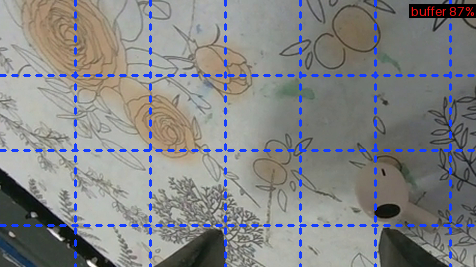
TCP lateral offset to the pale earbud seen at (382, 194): 2.3 cm right
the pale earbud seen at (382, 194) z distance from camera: 12.7 cm
